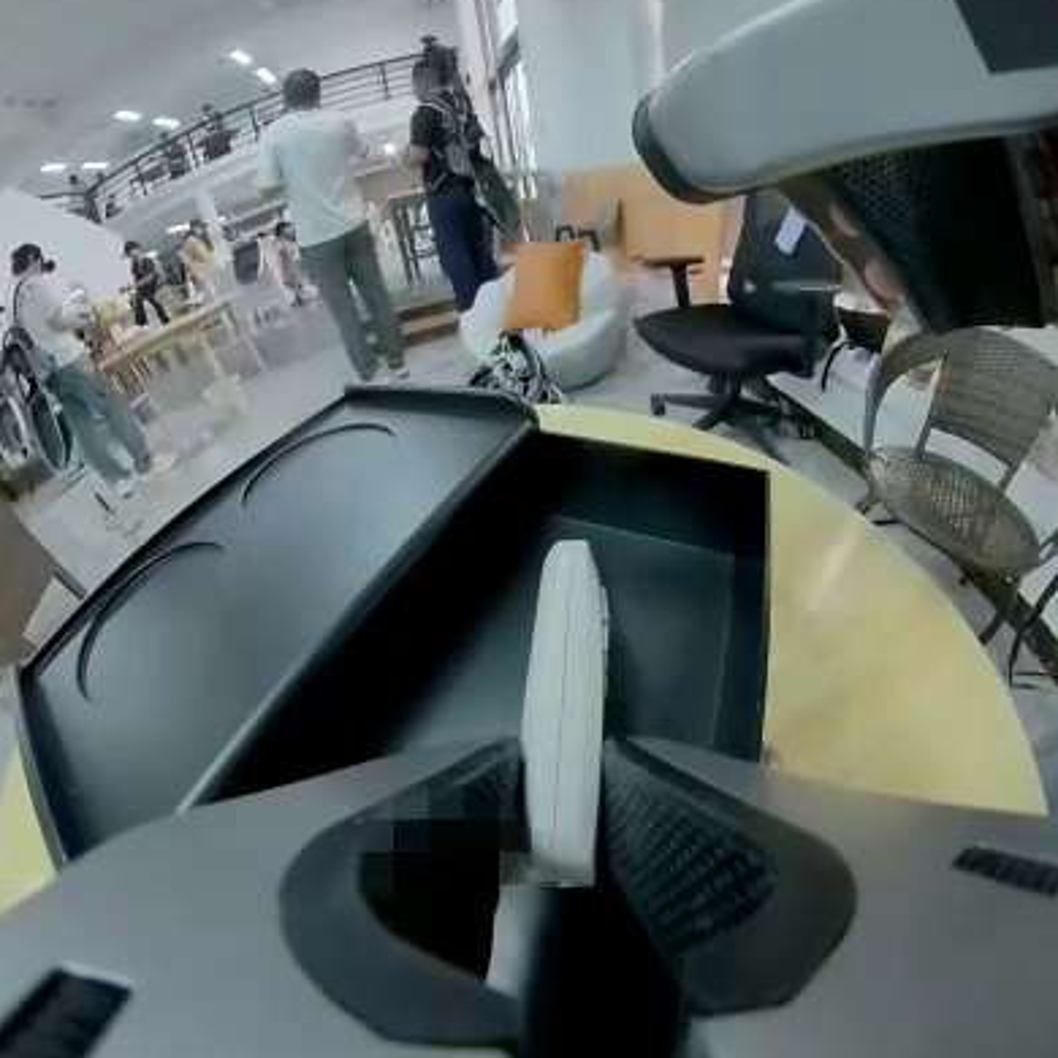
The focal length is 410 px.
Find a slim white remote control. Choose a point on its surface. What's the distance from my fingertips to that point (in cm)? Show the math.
Where the fingertips would meet: pixel (585, 730), depth ≈ 11.0 cm
Slim white remote control: pixel (562, 679), depth ≈ 10.3 cm
Forward = object depth − fingertip depth = 10.3 − 11.0 = -0.7 cm
Right of the fingertips ≈ -0.7 cm
Down from the fingertips ≈ -1.8 cm
Distance = √(forward² + right² + down²) = √((-0.7)² + (-0.7)² + (-1.8)²) = 2.1 cm
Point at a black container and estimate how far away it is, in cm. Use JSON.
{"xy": [649, 565], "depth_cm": 21.1}
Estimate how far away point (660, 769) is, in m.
0.083
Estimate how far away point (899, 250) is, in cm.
6.8
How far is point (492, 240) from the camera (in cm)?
251.7
